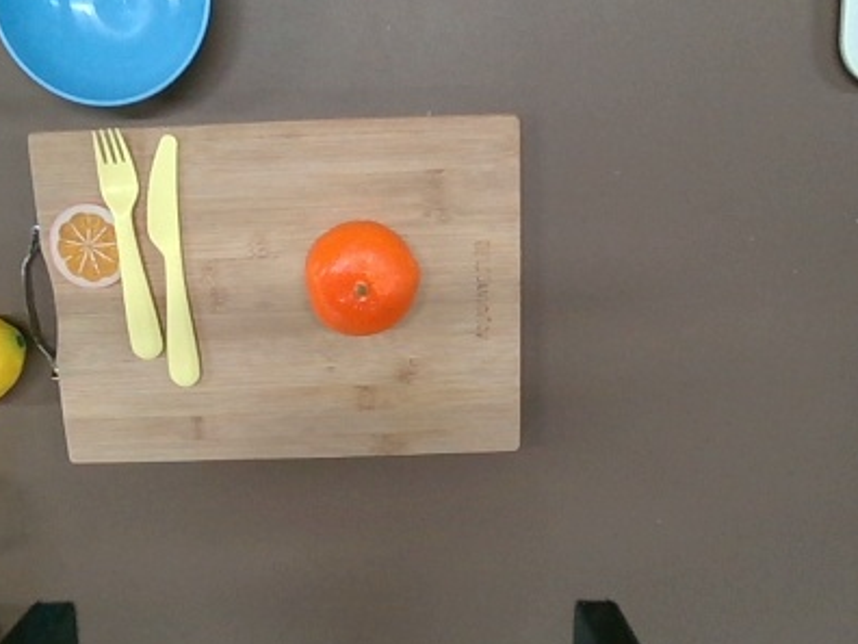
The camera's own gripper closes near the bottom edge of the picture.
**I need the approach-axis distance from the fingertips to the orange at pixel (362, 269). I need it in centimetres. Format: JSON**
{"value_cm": 36.4}

